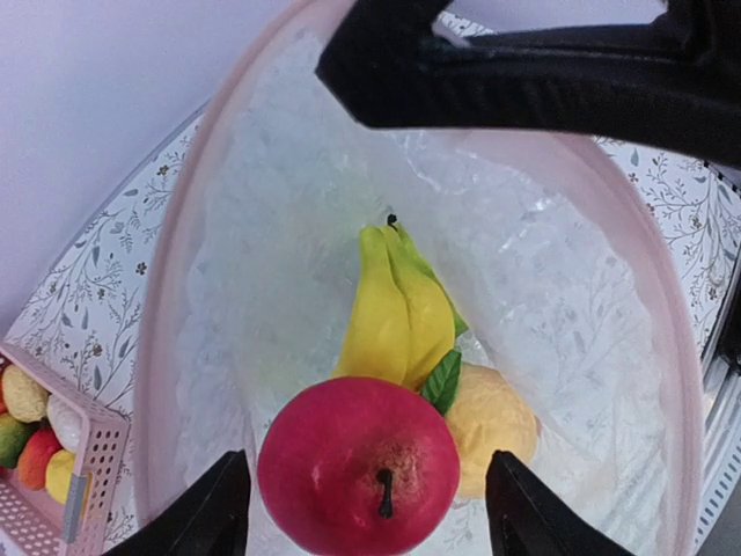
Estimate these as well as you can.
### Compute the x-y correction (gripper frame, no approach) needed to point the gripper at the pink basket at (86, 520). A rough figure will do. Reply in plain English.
Move the gripper 12 inches to the left and 11 inches down.

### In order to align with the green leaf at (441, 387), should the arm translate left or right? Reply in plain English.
My answer: right.

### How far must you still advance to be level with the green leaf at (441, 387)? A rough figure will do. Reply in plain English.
3 inches in the pointing direction.

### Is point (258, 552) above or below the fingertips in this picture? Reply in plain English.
Point (258, 552) appears below the fingertips in the picture.

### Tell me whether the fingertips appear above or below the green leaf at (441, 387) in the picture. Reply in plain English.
The fingertips appear below the green leaf at (441, 387) in the picture.

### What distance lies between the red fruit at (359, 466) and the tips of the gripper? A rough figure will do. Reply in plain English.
Around 1 inch, I'd say.

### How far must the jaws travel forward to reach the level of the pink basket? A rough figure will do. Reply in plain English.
Approx. 3 inches.

